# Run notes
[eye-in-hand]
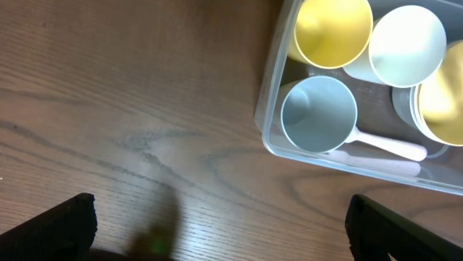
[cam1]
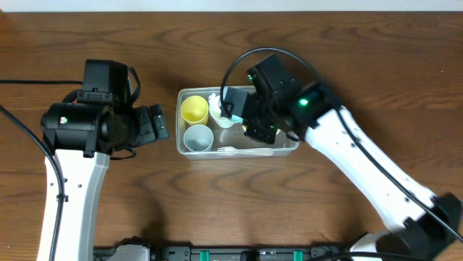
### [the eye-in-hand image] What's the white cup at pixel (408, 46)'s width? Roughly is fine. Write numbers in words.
seventy-two millimetres

